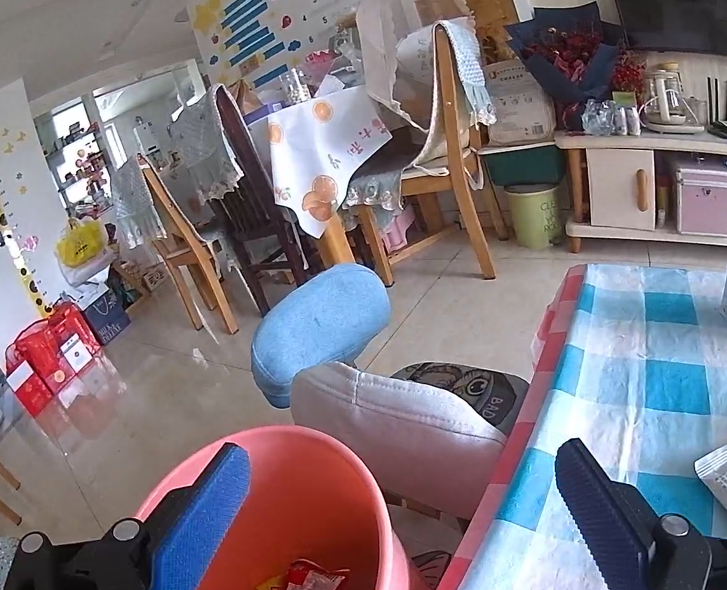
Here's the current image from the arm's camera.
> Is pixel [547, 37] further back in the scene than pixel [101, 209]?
nope
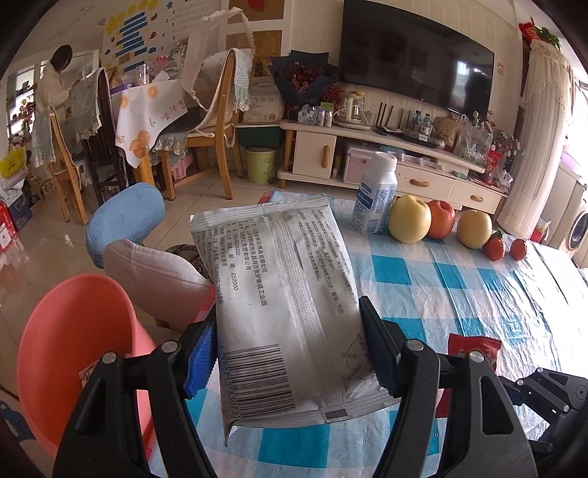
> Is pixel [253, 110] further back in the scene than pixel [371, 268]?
yep
